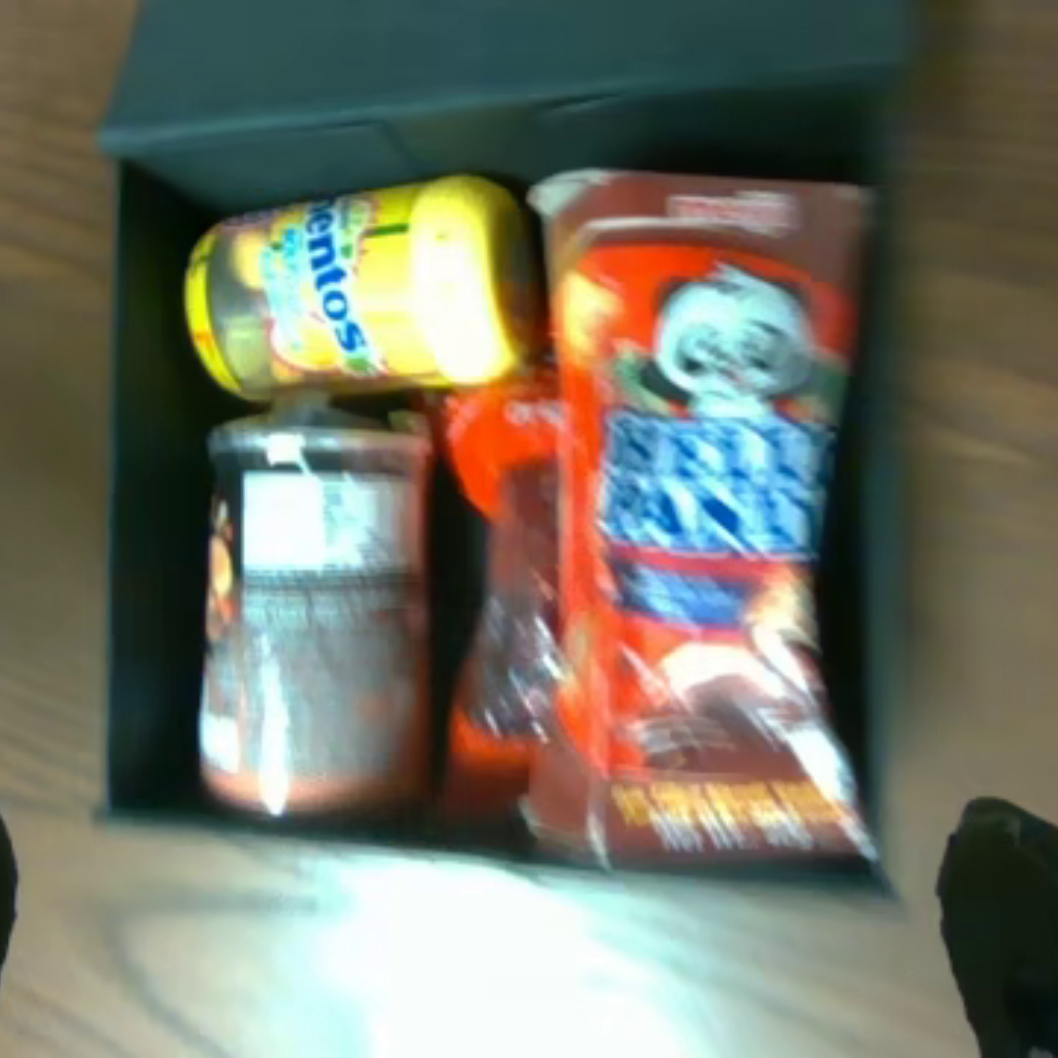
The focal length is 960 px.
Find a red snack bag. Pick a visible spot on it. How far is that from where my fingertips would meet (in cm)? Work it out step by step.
Where the fingertips would meet: at (471, 875), depth ≈ 9.5 cm
Red snack bag: at (695, 762), depth ≈ 19.5 cm
Ahead = object depth - fingertip depth = 19.5 - 9.5 = 10.0 cm
Right of the fingertips ≈ 4.6 cm
Down from the fingertips ≈ 1.4 cm
Straight-line distance = √(ahead² + right² + down²) = √(10.0² + 4.6² + 1.4²) = 11.1 cm
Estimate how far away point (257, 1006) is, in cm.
32.5
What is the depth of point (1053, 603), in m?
0.265
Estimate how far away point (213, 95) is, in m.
0.246
